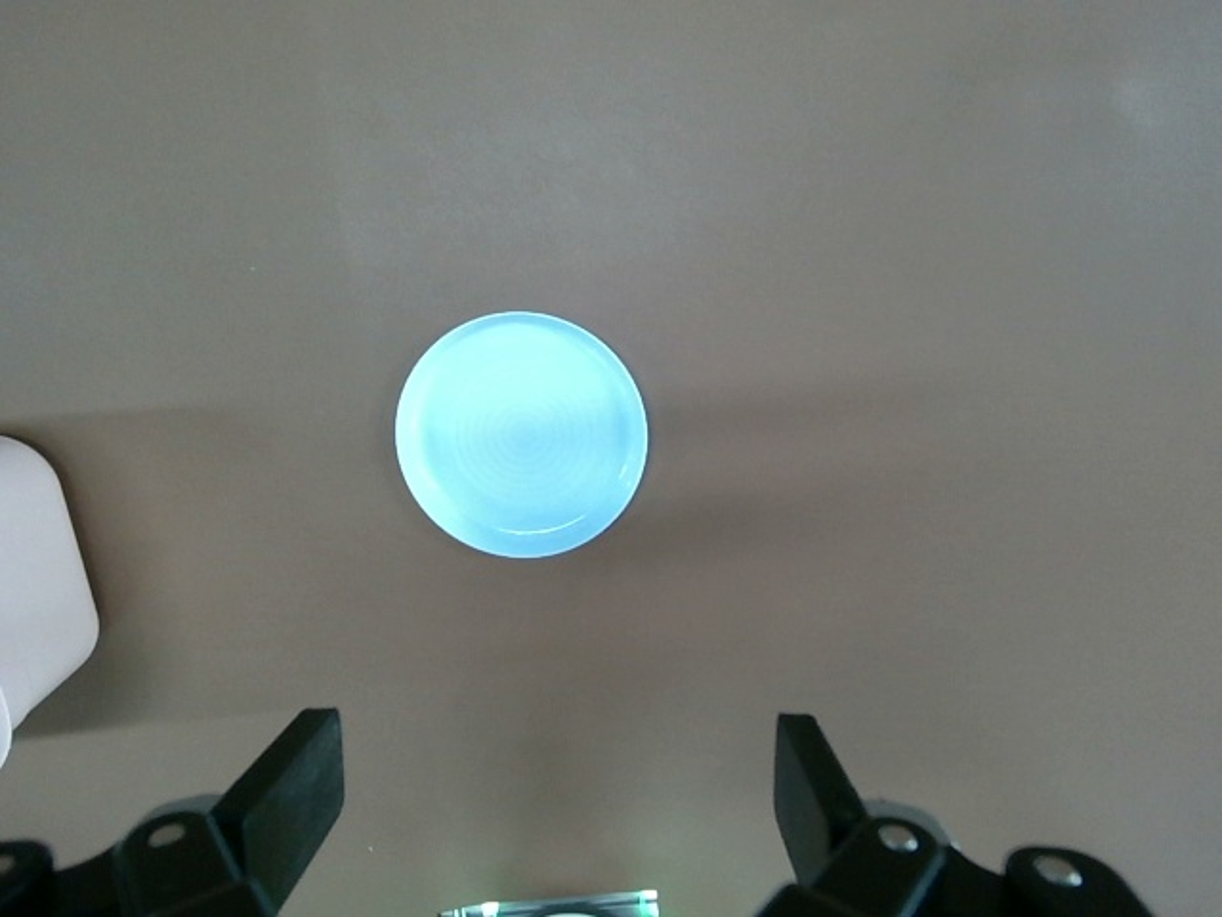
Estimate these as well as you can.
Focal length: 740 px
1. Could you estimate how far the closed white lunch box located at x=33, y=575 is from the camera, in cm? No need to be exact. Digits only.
50
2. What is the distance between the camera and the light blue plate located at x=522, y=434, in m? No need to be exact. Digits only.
0.56
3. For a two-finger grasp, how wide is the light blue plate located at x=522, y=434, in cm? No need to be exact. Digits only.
19
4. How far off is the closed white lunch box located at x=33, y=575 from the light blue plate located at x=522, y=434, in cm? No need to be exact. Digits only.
35
